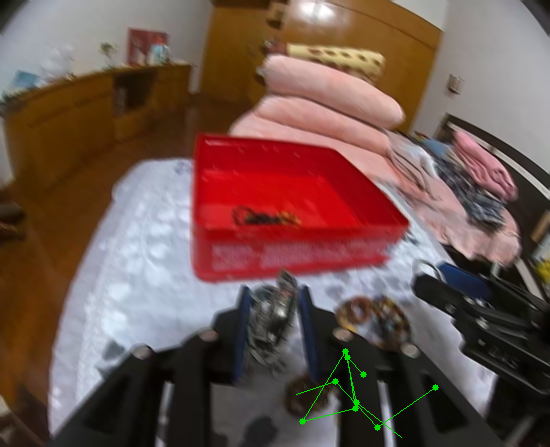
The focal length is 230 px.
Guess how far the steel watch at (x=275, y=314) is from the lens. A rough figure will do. 11 cm.
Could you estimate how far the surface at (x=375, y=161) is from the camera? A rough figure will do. 86 cm.
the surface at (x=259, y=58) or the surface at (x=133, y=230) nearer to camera The surface at (x=133, y=230).
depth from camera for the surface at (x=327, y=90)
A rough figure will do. 79 cm.
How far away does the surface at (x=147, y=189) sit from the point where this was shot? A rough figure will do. 29 cm.
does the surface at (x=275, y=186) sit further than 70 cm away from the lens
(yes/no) No.
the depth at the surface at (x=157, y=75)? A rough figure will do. 154 cm.
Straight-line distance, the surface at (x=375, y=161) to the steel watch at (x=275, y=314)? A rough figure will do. 92 cm.
